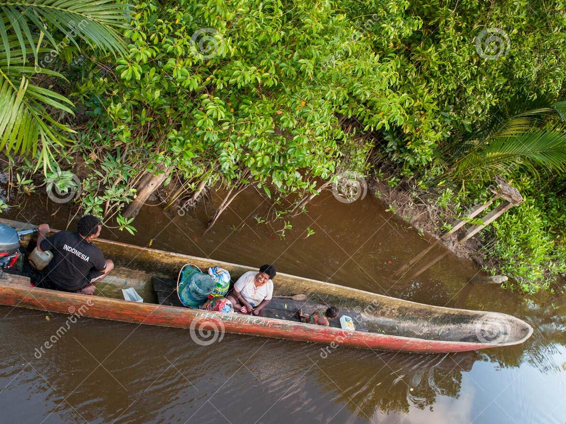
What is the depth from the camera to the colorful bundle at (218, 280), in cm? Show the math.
Opposite edges: (218, 266), (218, 297)
Physical span across the view ≈ 34.7 cm
Span in pixels = 297 - 266 = 31 px
Focal length ≈ 460 px
Distance from the camera = focal length · physical span / span in pixels = 460 · 34.7 / 31 = 514.9 cm
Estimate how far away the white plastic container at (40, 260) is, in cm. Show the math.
Opposite edges: (50, 251), (35, 269)
Physical span across the view ≈ 21.5 cm
Span in pixels = √((50 - 35)² + (269 - 251)²) = 23 px
Distance from the camera = focal length · physical span / span in pixels = 460 · 21.5 / 23 = 430.0 cm
